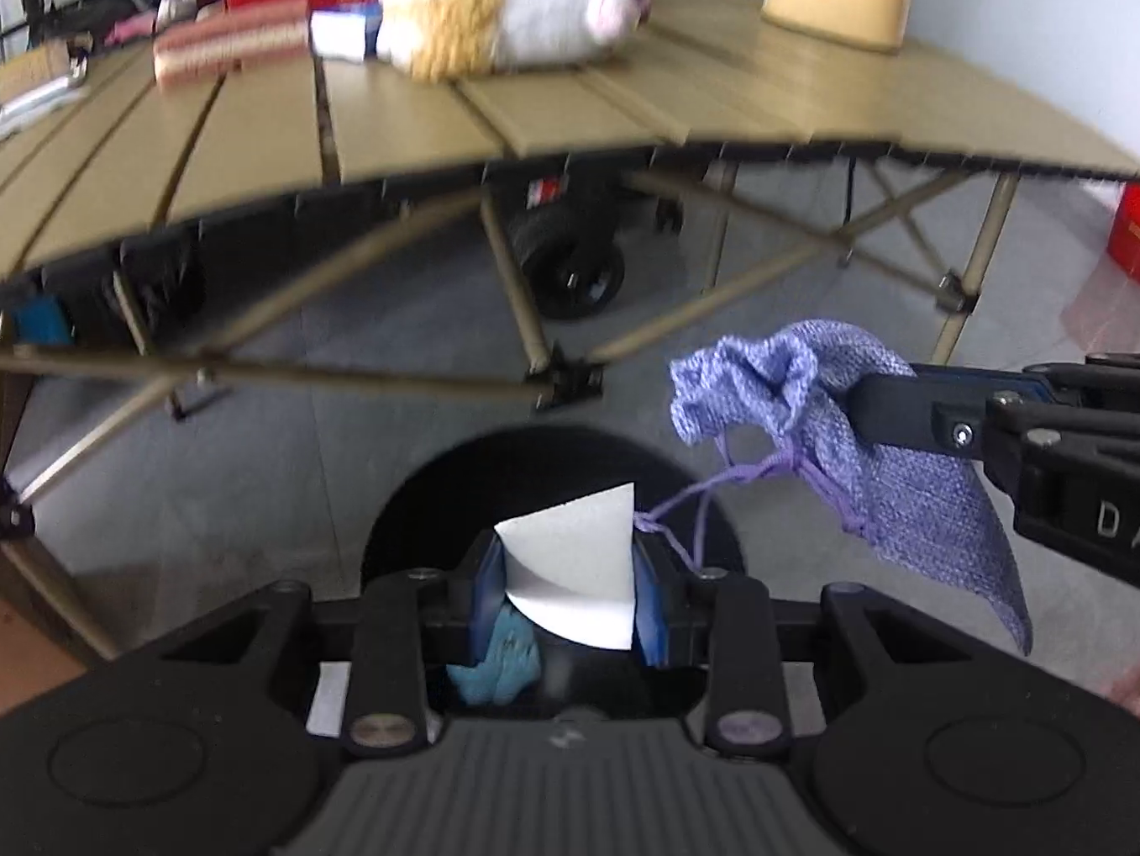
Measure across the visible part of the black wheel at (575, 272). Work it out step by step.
True size ≈ 17.6 cm
Endpoints: (548, 205), (593, 315)
Size in pixels = √((593 − 548)² + (315 − 205)²) = 119 px
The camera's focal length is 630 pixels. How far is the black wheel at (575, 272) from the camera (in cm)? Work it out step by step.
Depth = focal length × true size / size in pixels = 630 × 17.6 / 119 = 93.2 cm
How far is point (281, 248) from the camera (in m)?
1.092
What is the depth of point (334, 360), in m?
0.871
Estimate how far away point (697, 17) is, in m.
0.465
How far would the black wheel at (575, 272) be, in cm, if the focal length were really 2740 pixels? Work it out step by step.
Depth = focal length × true size / size in pixels = 2740 × 17.6 / 119 = 405.2 cm
